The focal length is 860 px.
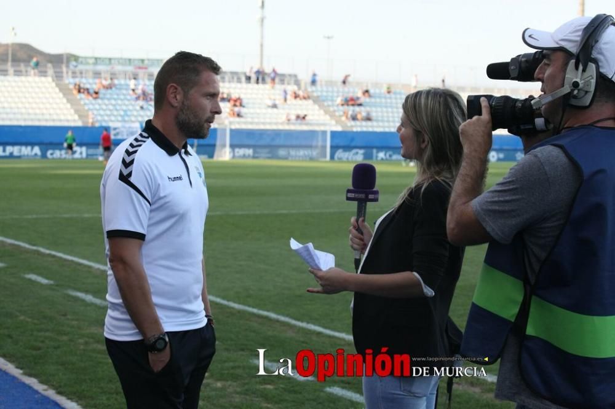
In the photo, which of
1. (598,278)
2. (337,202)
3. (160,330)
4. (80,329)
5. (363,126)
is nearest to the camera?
(598,278)

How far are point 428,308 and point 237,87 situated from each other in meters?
58.1

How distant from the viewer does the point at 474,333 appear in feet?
8.39

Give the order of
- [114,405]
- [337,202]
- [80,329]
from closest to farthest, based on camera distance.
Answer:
[114,405] → [80,329] → [337,202]

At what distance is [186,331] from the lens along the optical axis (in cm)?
342

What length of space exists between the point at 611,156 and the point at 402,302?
3.54ft

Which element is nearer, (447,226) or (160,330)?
(447,226)

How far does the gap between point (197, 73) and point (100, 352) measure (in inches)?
147

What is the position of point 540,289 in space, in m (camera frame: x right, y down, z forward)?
(0.67, 0.25, 2.47)

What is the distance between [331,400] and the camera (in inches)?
221

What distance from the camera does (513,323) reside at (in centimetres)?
253

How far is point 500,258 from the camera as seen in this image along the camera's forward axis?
2.53 metres

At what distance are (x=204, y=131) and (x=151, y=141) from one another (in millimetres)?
309

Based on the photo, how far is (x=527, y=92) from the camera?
6712 centimetres

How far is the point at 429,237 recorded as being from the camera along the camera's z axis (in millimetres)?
3137

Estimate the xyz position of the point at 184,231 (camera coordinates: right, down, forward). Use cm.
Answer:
(-49, 11, 340)

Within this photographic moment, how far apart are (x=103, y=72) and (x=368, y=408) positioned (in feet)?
190

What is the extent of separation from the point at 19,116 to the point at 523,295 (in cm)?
4927

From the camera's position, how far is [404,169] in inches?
1533

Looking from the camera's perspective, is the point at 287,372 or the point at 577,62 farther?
the point at 287,372

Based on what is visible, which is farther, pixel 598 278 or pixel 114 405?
pixel 114 405

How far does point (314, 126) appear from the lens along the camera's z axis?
5559cm

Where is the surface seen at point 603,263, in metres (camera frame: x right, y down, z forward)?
(0.84, 0.17, 2.42)
